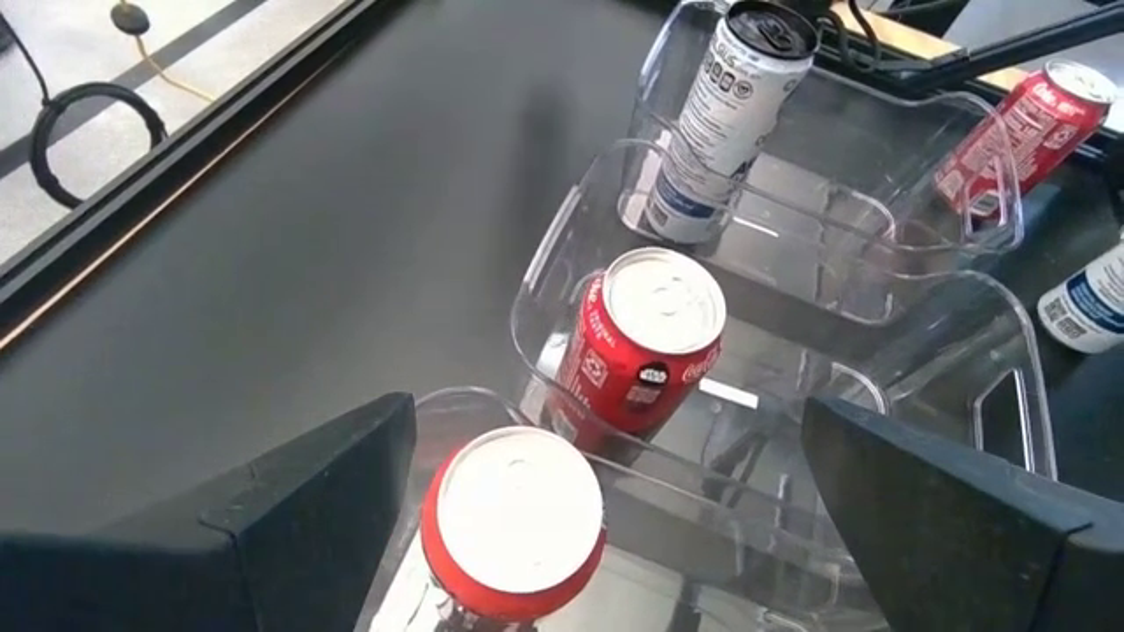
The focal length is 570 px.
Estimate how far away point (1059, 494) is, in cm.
6.8
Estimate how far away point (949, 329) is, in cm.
34.8
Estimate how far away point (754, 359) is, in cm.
38.9
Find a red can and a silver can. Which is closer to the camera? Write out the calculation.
Red can: at (641, 351), depth ≈ 23.2 cm
Silver can: at (756, 67), depth ≈ 30.9 cm
Comparison: 23.2 < 30.9
Closer: red can
